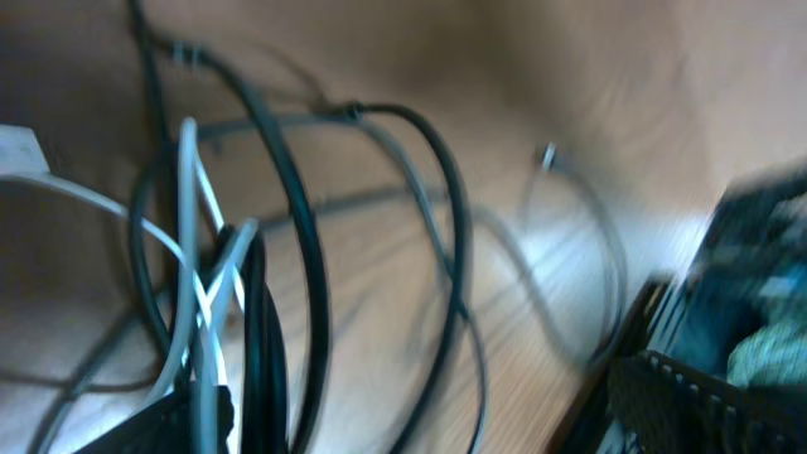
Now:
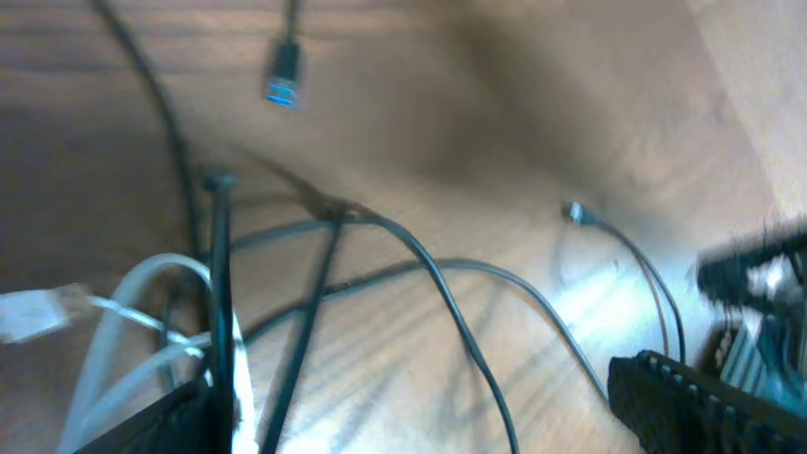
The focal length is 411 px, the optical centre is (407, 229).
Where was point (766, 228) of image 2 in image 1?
[699, 195]
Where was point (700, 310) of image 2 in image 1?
[641, 265]
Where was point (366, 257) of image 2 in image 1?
[344, 175]
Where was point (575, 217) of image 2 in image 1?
[545, 162]
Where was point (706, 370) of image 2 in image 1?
[638, 317]
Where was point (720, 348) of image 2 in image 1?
[652, 298]
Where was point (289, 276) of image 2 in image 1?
[261, 186]
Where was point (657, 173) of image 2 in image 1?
[621, 129]
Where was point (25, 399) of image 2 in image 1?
out of view
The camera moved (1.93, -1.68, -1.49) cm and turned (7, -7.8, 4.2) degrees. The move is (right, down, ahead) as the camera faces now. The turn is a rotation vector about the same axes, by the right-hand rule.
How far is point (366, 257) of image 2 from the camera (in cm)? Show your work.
Match in image 1: (344, 175)
Lens distortion: small
Corrected for the turn = (344, 175) rotated by (-7, 7.8, -4.2) degrees = (399, 229)
Disparity in x = 399 - 366 = 33 px
Pixels from centre = 399 - 407 = -8 px
Depth = (focal length × move right - pixels from centre × move ahead) / disparity = (411 × 1.93 - (-8) × (-1.49)) / 33 = (793.23 - 11.92) / 33 = 781.31 / 33 = 23.7 cm
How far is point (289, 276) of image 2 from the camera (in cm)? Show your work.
Match in image 1: (261, 186)
Lens distortion: small
Corrected for the turn = (261, 186) rotated by (-7, 7.8, -4.2) degrees = (321, 245)
Disparity in x = 321 - 289 = 32 px
Pixels from centre = 321 - 407 = -86 px
Depth = (focal length × move right - pixels from centre × move ahead) / disparity = (411 × 1.93 - (-86) × (-1.49)) / 32 = (793.23 - 128.14) / 32 = 665.09 / 32 = 20.8 cm
